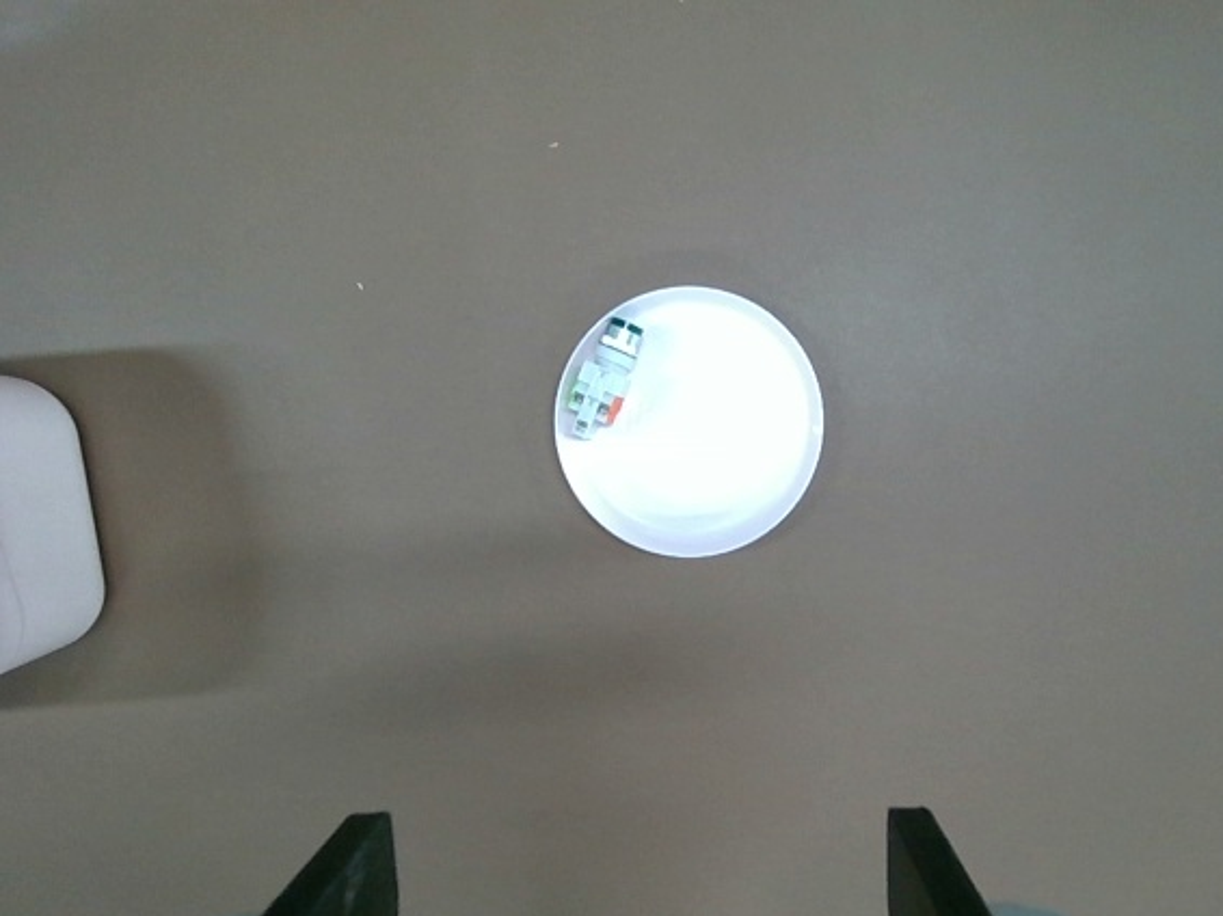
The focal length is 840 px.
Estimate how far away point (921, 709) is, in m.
0.610
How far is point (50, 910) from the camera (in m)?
0.652
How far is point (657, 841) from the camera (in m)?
0.629
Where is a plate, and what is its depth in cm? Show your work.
Location: (707, 454)
Opposite edges: (688, 286), (688, 556)
Apparent size = 556 − 286 = 270 px
Physical size ≈ 18.7 cm
Distance from the camera = focal length × physical size / apparent size = 840 × 18.7 / 270 = 58.2 cm
